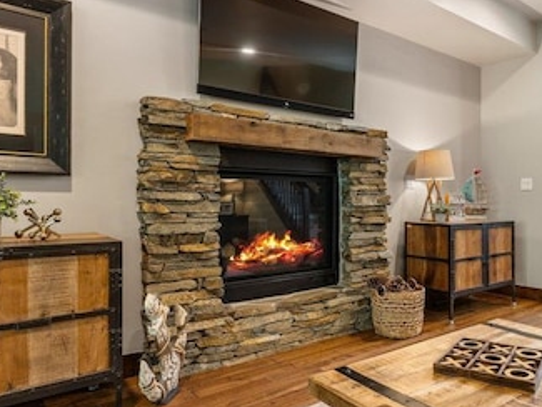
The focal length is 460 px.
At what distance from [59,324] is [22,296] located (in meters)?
0.19

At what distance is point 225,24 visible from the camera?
303 centimetres

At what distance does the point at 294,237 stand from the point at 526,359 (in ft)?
7.19

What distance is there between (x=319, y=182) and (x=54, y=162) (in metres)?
1.78

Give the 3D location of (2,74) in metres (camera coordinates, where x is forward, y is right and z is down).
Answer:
(2.54, -1.26, -0.62)

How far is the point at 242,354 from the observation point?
300 centimetres

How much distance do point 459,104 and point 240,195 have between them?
8.64 ft

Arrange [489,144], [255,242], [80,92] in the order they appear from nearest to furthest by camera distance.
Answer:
[80,92]
[255,242]
[489,144]

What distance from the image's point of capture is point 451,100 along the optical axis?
14.4 ft

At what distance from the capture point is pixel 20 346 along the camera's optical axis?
83.3 inches

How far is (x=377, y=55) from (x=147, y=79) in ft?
6.48

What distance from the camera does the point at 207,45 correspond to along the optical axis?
3.00 meters

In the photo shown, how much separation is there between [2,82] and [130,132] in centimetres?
61

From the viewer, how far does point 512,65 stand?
432 centimetres

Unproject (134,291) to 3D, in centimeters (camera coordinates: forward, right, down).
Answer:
(285, -75, 51)

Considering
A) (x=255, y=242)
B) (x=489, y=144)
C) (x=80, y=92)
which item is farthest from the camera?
(x=489, y=144)

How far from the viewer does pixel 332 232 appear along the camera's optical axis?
11.9 feet

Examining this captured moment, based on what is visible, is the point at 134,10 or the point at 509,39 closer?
the point at 134,10

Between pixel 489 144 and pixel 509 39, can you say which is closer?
pixel 509 39

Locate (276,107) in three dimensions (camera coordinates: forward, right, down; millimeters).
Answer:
(3289, 67, -674)

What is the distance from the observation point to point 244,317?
9.89 feet

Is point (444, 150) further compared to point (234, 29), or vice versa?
point (444, 150)

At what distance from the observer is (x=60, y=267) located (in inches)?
86.0
